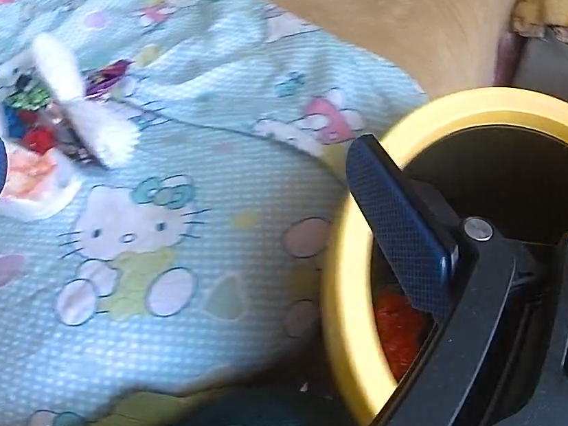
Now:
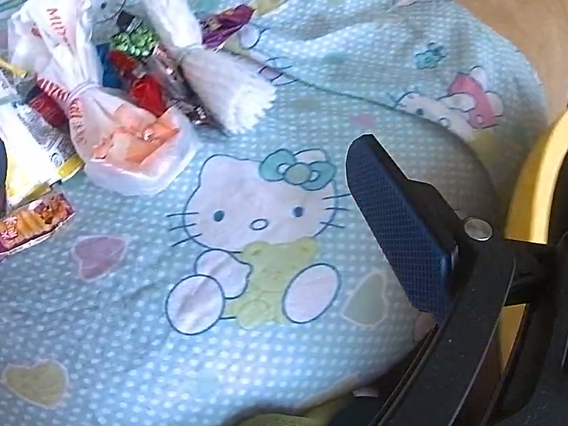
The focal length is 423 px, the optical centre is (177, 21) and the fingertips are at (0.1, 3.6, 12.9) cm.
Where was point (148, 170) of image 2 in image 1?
[36, 199]
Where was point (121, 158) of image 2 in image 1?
[18, 191]
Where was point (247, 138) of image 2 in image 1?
[125, 170]
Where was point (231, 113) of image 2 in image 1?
[100, 150]
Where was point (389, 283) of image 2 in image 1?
[248, 283]
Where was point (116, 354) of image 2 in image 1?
[19, 343]
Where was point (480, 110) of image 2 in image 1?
[334, 127]
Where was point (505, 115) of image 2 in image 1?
[366, 129]
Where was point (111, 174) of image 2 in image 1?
[13, 205]
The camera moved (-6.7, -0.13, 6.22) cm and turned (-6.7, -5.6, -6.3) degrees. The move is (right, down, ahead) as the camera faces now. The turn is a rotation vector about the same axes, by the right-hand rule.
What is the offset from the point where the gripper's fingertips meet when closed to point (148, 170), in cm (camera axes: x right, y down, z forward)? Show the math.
Match in image 1: (36, 199)
Lens distortion: too large to triangulate
Depth ≈ 21.5 cm
Right of the camera ≈ -1.5 cm
Down from the camera ≈ 7.9 cm
Offset = (right, down, depth) - fingertips = (-1.5, 7.9, 21.5) - (0.1, 3.6, 12.9) = (-1.6, 4.3, 8.6) cm
Would closing now pinch that exact spot? no
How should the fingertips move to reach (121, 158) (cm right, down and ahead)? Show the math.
Match in image 1: (18, 191)
Lens distortion: too large to triangulate
Depth ≈ 21.1 cm
Right of the camera ≈ -2.9 cm
Down from the camera ≈ 7.1 cm
Offset = (right, down, depth) - fingertips = (-2.9, 7.1, 21.1) - (0.1, 3.6, 12.9) = (-3.0, 3.5, 8.2) cm
Would closing now pinch that exact spot? no
